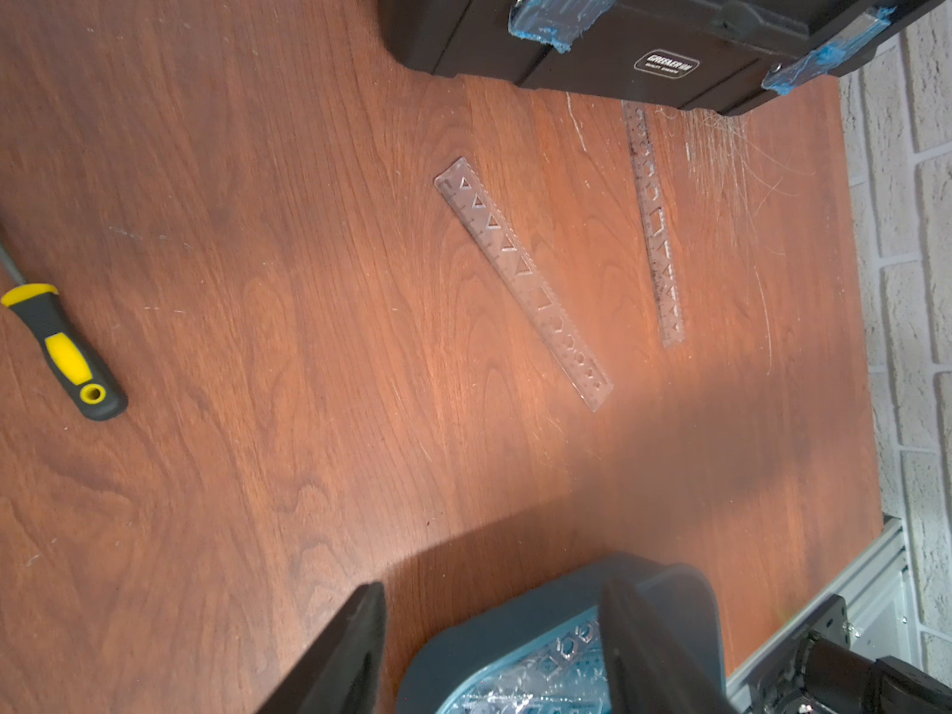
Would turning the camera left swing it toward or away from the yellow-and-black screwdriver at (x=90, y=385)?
Toward.

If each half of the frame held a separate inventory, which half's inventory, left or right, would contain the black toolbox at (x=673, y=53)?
Right.

